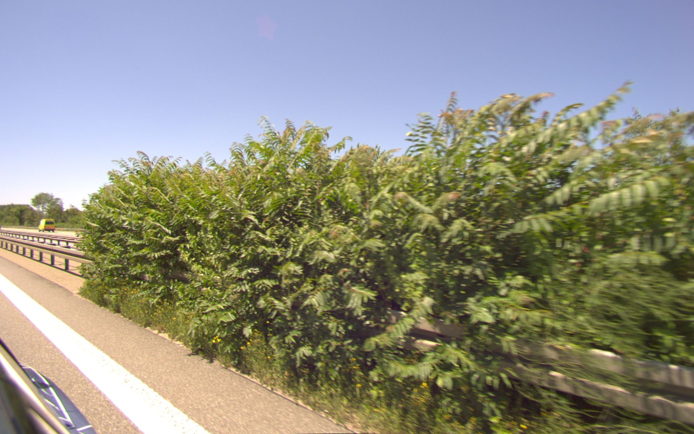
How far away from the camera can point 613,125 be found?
2.07 m

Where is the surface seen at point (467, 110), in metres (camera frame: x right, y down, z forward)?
(1.09, -0.89, 3.11)

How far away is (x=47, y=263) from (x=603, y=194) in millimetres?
16738

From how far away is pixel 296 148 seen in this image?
15.2 feet

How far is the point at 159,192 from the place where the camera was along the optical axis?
6.23 m

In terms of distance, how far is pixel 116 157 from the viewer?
6.55 metres

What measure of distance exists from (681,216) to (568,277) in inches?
33.7

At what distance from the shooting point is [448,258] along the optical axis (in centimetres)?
269

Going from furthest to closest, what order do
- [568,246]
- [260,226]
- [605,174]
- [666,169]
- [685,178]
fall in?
[260,226] > [568,246] > [605,174] > [666,169] > [685,178]

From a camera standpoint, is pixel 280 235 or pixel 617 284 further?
pixel 280 235

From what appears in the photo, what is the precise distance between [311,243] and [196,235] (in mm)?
2138

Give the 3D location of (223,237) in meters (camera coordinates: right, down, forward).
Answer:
(-1.47, 0.26, 4.51)

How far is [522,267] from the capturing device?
2408 millimetres

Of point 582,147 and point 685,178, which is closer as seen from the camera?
point 685,178

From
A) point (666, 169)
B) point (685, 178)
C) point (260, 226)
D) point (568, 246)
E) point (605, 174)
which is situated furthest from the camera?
point (260, 226)

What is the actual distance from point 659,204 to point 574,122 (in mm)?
657

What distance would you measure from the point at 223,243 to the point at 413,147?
10.0 feet

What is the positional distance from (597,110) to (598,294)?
1.10 metres

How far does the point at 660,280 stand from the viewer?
1.98 m

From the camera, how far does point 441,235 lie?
2729 millimetres

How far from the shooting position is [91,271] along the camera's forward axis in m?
11.1

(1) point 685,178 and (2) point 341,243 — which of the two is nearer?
(1) point 685,178

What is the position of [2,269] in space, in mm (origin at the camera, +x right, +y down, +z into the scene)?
(-10728, 1647, 11409)
